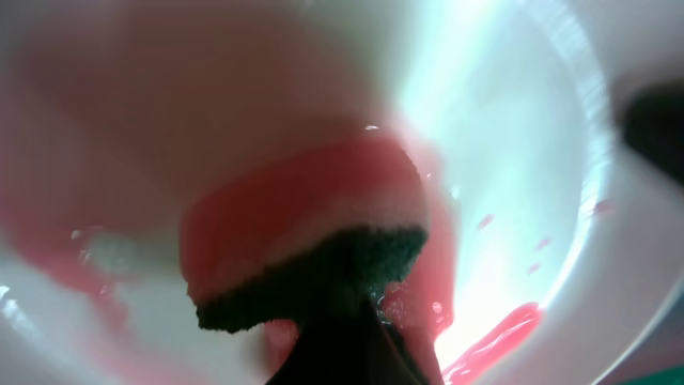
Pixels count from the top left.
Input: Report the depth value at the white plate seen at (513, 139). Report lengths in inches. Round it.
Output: Around 3 inches
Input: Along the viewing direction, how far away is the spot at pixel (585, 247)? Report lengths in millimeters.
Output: Around 107 millimeters
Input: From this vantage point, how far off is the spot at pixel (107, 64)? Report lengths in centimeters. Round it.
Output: Around 7 centimeters
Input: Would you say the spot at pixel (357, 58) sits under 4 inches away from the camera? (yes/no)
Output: Yes
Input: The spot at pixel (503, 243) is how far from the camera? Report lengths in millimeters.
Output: Around 103 millimeters
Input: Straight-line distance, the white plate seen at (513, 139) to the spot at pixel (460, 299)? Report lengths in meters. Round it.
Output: Around 0.05 meters
